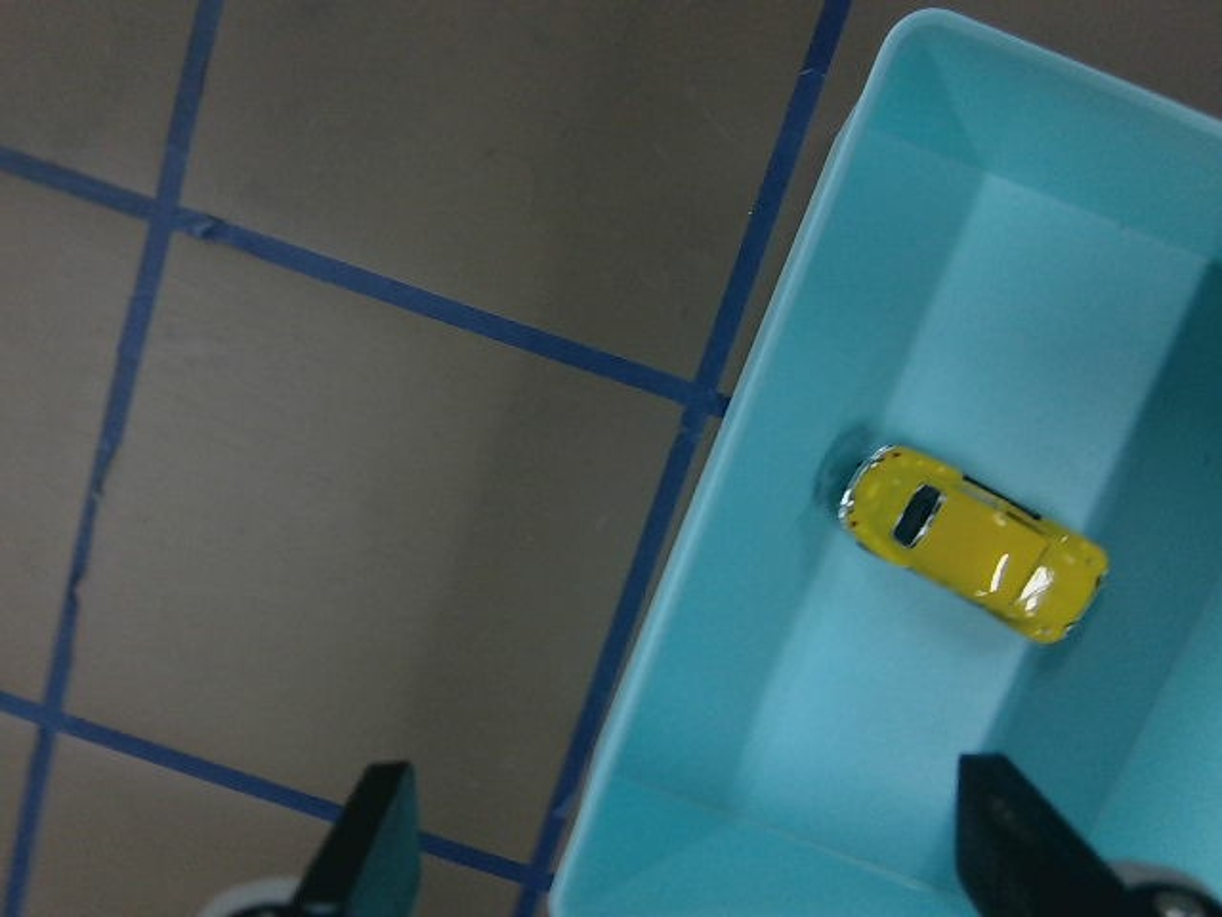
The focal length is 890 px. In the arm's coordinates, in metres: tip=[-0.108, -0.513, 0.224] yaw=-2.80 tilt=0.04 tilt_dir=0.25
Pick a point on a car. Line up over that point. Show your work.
Car: at (913, 511)
Where the gripper would land: (667, 578)
Gap right in the image ≈ 0.096 m
Gap up in the image ≈ 0.015 m
Image right, in the arm's axes = (cos(yaw), sin(yaw)) = (cos(-2.80), sin(-2.80)) = (-0.942, -0.335)
Image up, in the arm's axes = (-sin(yaw), cos(yaw)) = (0.335, -0.942)
Move = gap right × image right + gap up × image up = 0.096 × (-0.942, -0.335) + 0.015 × (0.335, -0.942) = (-0.085, -0.046) m
Goal = tip + move = (-0.108, -0.513) + (-0.085, -0.046) = (-0.193, -0.559) m
Distance to move = √((-0.085)² + (-0.046)²) = 0.097 m
Already lined up (within 0.02 m)? 0.097 ≥ 0.02, so no
